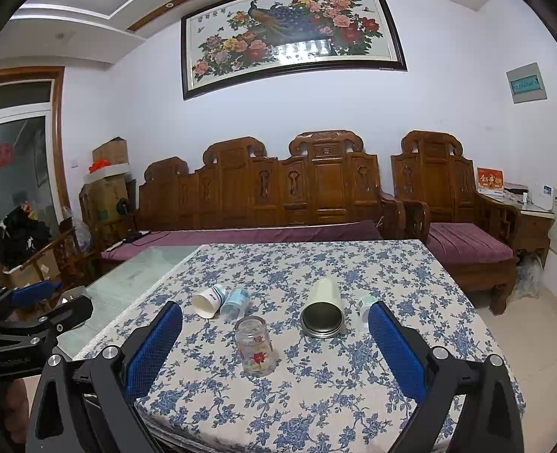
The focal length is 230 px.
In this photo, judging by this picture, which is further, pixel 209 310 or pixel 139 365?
pixel 209 310

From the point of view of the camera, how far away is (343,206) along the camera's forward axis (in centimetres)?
151.8

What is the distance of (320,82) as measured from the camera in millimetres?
1420

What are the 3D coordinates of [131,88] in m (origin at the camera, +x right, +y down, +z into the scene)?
(-1.540, -1.496, 1.750)

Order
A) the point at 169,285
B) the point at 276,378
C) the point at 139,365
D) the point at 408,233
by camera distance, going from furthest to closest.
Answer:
1. the point at 408,233
2. the point at 169,285
3. the point at 276,378
4. the point at 139,365

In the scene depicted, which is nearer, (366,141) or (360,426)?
(360,426)

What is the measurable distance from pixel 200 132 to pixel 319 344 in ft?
5.99

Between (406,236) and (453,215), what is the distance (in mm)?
662

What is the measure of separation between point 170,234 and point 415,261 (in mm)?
1698

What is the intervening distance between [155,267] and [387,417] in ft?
3.11

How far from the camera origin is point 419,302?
0.48 metres

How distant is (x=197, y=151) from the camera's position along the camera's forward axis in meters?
1.78

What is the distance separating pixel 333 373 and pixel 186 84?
85.77 inches

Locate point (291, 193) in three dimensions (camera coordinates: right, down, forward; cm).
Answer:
(9.4, -23.0, 160.6)

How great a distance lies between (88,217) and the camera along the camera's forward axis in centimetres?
164.5

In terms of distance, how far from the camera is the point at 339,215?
5.004ft

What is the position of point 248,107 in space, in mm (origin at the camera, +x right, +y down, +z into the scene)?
(-224, -912, 1591)

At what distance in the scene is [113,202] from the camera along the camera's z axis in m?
1.73

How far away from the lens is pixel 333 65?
1350 mm

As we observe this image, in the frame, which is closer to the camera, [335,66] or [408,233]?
[408,233]

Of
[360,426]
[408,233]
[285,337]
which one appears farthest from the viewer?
[408,233]

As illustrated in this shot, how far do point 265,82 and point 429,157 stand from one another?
1.32m

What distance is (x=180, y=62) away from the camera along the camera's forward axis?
5.176 ft
